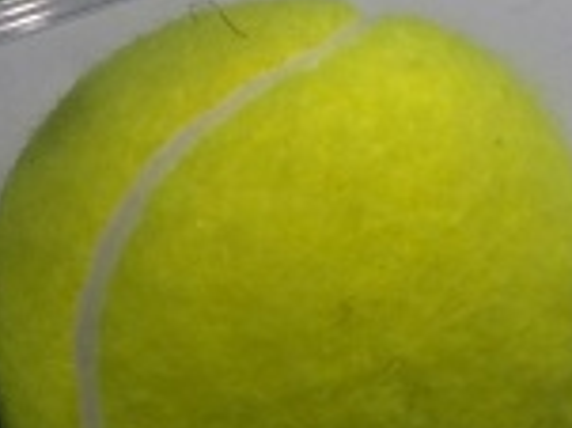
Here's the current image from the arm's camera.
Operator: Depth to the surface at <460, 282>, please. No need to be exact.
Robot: Approximately 5 cm.
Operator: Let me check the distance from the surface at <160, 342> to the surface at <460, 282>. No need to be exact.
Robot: Approximately 2 cm.
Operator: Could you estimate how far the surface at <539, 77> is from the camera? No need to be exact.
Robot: Approximately 27 cm.
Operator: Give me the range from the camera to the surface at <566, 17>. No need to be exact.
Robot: Approximately 31 cm.
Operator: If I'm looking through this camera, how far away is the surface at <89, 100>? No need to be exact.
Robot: Approximately 6 cm.
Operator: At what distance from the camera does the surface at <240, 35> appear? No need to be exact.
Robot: Approximately 6 cm.
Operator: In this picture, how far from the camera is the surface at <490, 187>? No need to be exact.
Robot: Approximately 6 cm.
